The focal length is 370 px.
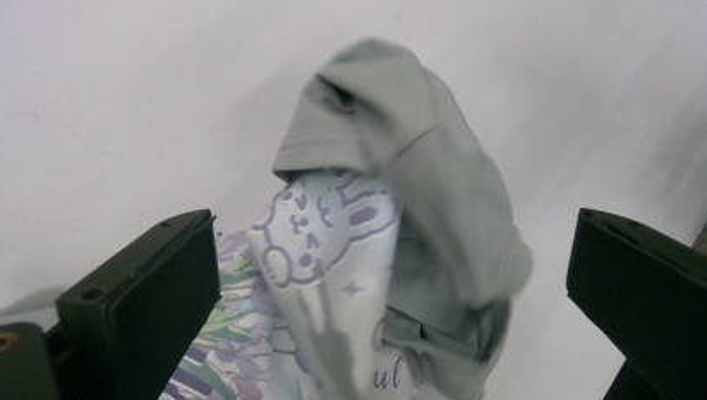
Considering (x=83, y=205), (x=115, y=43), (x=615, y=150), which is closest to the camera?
(x=83, y=205)

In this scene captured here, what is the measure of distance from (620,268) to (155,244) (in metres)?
0.094

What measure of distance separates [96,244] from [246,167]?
0.102 metres

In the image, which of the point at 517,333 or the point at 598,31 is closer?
the point at 517,333

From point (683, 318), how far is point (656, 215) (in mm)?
265

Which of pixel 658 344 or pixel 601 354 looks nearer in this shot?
pixel 658 344

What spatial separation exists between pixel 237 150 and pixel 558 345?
250 millimetres

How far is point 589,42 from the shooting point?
29.6 cm

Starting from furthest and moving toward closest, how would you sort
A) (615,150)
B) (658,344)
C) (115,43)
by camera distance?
1. (615,150)
2. (115,43)
3. (658,344)

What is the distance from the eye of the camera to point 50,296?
21.9 centimetres

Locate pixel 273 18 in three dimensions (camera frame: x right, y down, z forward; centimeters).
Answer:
(-5.9, -13.4, 27.3)

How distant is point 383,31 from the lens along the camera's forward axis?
0.920 ft

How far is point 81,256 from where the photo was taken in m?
0.226

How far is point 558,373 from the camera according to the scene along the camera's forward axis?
241 millimetres

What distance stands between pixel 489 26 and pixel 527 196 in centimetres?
13.7

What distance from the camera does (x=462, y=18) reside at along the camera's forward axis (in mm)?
290

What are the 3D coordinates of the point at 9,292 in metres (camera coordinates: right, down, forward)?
(-0.202, 0.055, 0.217)

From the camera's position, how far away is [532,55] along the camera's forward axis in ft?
0.948

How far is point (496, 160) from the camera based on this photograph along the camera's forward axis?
26.8 centimetres

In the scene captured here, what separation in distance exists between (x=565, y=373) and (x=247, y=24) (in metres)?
0.324

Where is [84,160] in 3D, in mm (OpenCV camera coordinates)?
(-173, -25, 238)

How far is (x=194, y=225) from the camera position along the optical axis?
0.080 m

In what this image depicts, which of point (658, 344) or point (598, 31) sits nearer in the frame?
point (658, 344)
